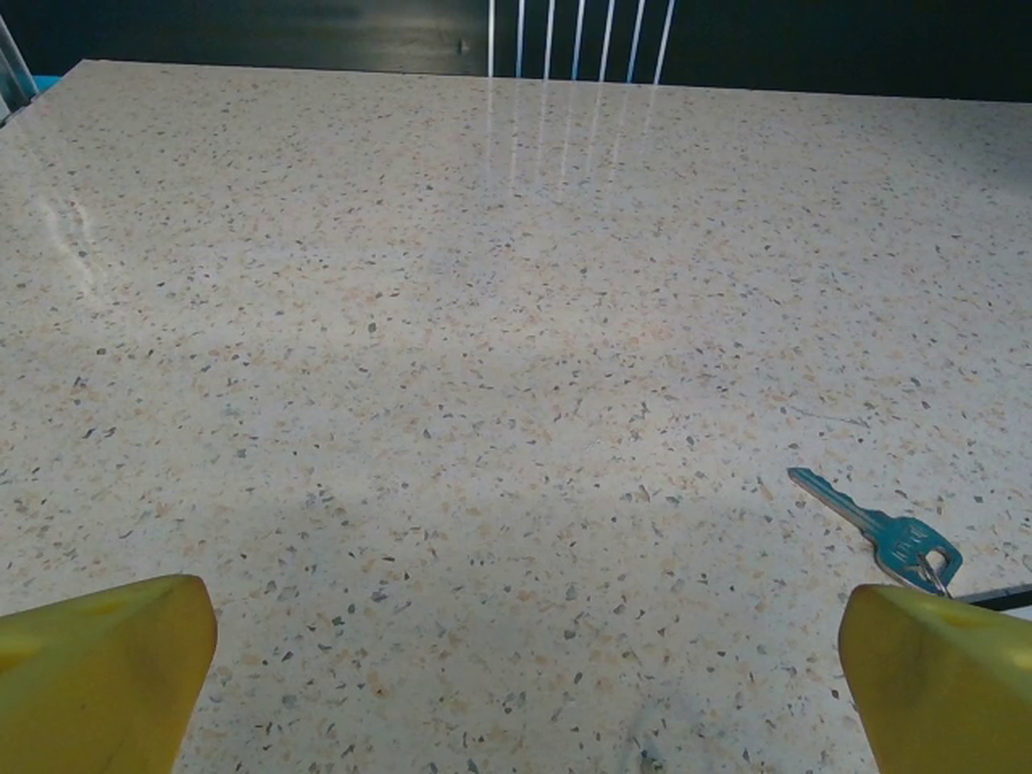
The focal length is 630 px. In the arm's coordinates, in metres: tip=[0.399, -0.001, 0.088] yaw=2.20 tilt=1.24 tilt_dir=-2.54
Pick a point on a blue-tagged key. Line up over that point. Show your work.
Blue-tagged key: pixel (908, 547)
Going straight down, the gripper lands at: (503, 756)
Error right in the image ≈ 0.123 m
Error up in the image ≈ 0.058 m
Image right, in the arm's axes = (cos(yaw), sin(yaw)) = (cos(2.20), sin(2.20)) = (-0.589, 0.808)
Image up, in the arm's axes = (-sin(yaw), cos(yaw)) = (-0.808, -0.589)
Move = error right * image right + error up * image up = 0.123 * (-0.589, 0.808) + 0.058 * (-0.808, -0.589) = (-0.119, 0.065) m
Target = tip + move = (0.399, -0.001) + (-0.119, 0.065) = (0.280, 0.064) m
Length of the move = sqrt((-0.119)^2 + 0.065^2) = 0.136 m
Already lined up (within 0.02 m)? 0.136 >= 0.02, so no
